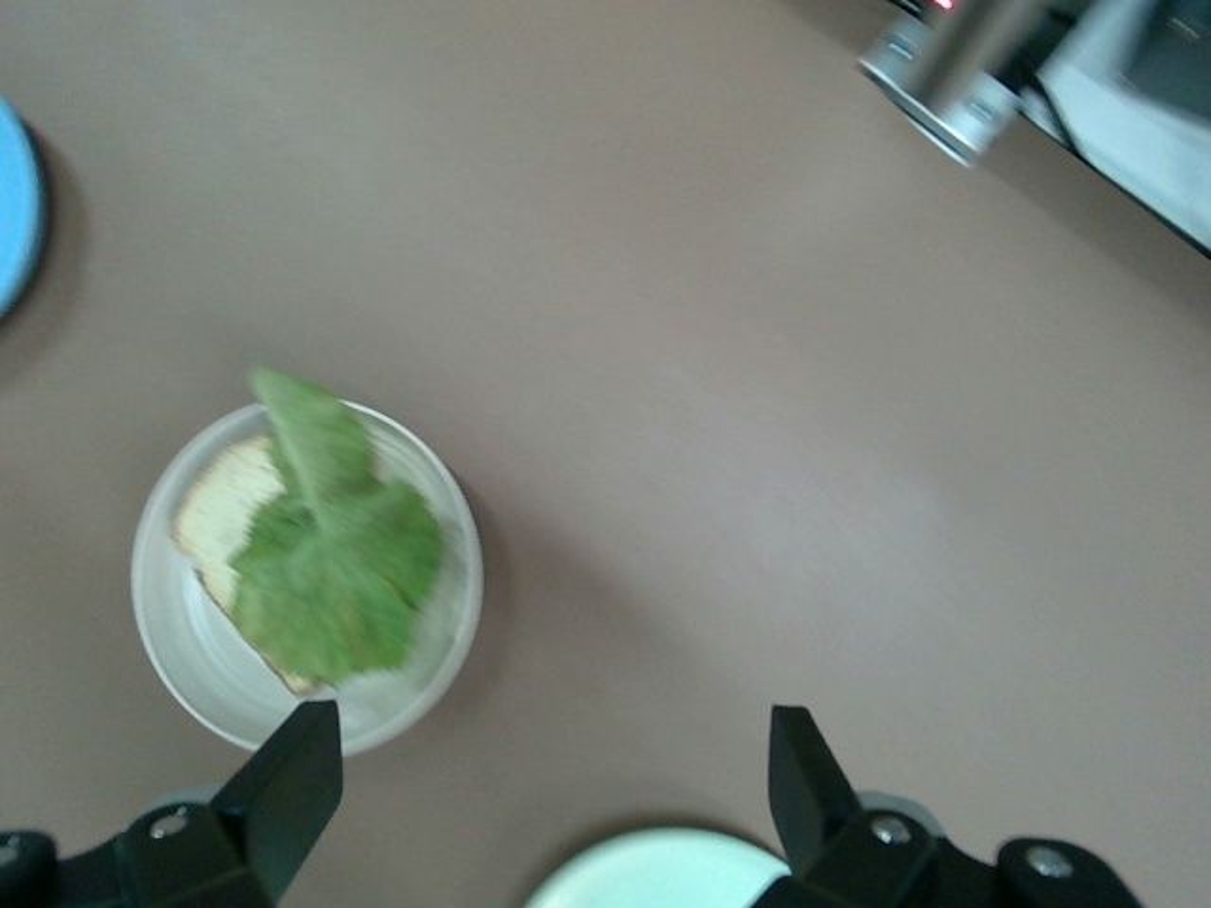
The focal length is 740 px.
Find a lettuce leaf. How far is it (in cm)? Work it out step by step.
Position in the image: (337, 562)
Edge pixels: (323, 679), (353, 412)
Size in the image = sqrt((353 - 323)^2 + (679 - 412)^2) = 269 px
Actual size: about 14.9 cm
Depth = focal length * actual size / size in the image = 740 * 14.9 / 269 = 41.0 cm
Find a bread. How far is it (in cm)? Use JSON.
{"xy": [241, 481], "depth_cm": 41.7}
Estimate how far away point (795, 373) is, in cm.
42.2
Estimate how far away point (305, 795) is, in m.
0.133
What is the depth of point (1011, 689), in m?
0.400
